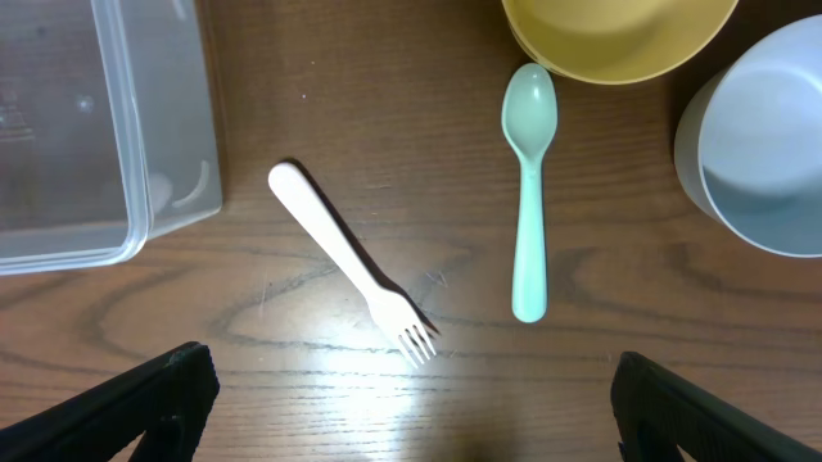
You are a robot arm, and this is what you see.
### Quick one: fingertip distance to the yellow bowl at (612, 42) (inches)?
9.5 inches away.

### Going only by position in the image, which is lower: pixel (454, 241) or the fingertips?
The fingertips are lower in the image.

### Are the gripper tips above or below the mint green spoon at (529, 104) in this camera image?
In the camera image, the gripper tips are below the mint green spoon at (529, 104).

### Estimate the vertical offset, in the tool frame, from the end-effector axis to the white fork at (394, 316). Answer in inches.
Move the gripper 3.9 inches down.

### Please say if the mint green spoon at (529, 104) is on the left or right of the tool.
Right, I think.

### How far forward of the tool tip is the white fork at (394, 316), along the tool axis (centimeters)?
Close to 15.9 centimeters.

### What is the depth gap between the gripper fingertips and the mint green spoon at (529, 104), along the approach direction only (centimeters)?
Roughly 18.6 centimeters.

